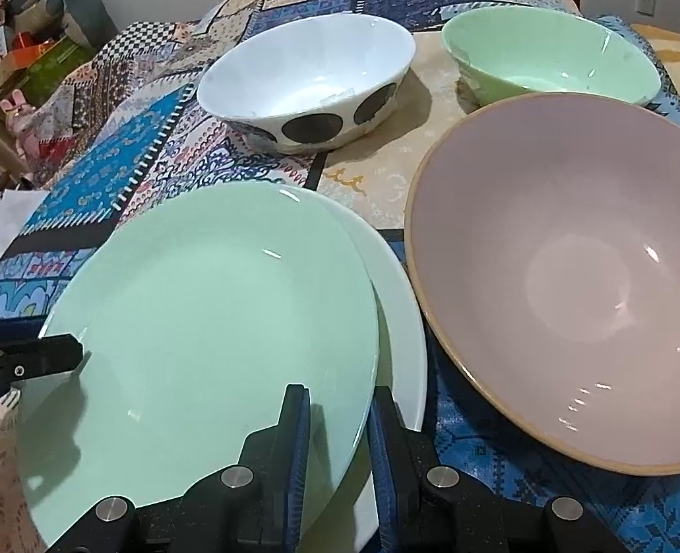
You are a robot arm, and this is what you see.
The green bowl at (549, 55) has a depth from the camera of 24.3 centimetres.
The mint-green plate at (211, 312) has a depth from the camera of 16.3 centimetres.
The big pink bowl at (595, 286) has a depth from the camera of 15.1 centimetres.
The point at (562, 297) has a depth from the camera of 15.2 centimetres.
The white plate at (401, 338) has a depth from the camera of 12.8 centimetres.
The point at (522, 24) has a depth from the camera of 24.1 centimetres.
